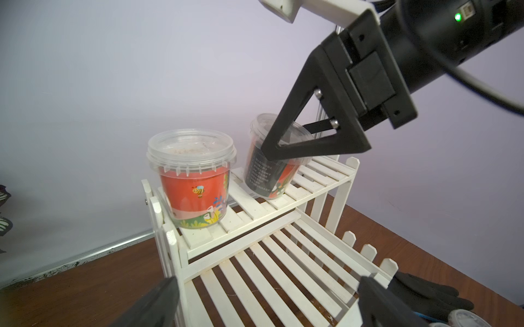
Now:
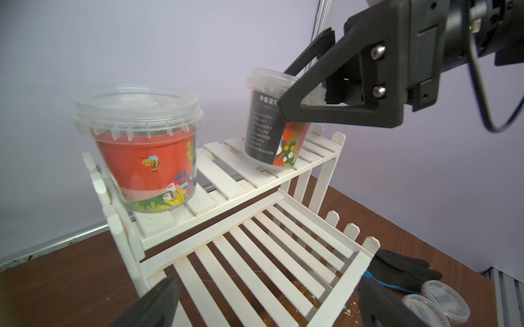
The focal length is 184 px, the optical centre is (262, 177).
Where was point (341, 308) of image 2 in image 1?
out of view
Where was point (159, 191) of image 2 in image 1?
[201, 212]
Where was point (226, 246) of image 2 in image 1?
[246, 261]
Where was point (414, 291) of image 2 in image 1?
[440, 320]
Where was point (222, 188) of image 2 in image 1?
[248, 209]
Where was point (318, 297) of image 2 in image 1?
[335, 316]
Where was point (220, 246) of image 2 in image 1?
[242, 261]
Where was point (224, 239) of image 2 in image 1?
[245, 255]
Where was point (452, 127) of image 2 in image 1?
[475, 148]
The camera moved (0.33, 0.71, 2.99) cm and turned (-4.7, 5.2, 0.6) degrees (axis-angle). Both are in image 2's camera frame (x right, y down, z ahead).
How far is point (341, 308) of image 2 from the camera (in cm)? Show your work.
Same point in image 1: out of view, so can't triangulate
Estimated depth ≈ 22.8 cm
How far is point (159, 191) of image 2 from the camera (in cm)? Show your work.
Same point in image 1: (201, 212)
Lens distortion: small
With the camera's turn undone = (201, 212) rotated by (4.7, -5.2, -0.6) degrees = (183, 198)
Shift in x = 183 − 159 = 24 px
Pixels from centre = 183 − 262 = -79 px
Depth = (focal length × move right − pixels from centre × move ahead) / shift = (184 × 0.33 − (-79) × 2.99) / 24 = (60.72 − (-236.21)) / 24 = 296.93 / 24 = 12.4 cm
